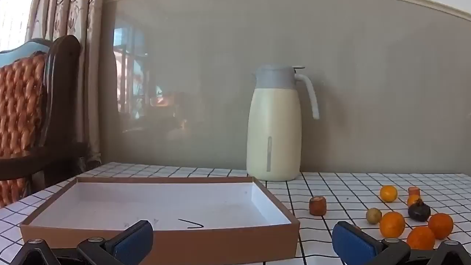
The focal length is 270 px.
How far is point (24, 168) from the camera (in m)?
0.473
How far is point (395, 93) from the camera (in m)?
0.704
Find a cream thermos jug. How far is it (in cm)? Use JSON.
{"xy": [274, 124], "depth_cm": 61.4}
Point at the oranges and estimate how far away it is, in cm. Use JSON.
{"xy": [392, 224], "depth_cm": 32.8}
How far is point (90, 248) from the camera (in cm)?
8.1
